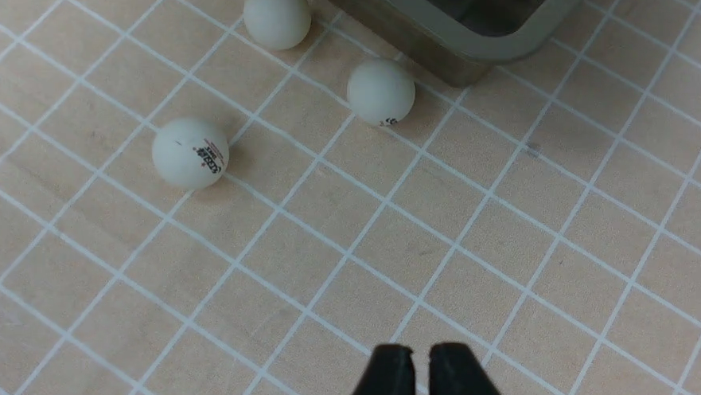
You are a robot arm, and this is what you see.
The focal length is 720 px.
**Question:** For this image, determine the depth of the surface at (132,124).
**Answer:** I'd estimate 43.3 centimetres.

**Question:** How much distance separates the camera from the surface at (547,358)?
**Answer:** Estimated at 38.7 centimetres.

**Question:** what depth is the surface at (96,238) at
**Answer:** Its depth is about 40.6 centimetres.

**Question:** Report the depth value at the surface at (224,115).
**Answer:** 43.7 centimetres from the camera.

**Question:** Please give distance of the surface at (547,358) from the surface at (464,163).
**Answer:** About 12.3 centimetres.

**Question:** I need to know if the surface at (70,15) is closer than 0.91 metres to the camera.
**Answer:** yes

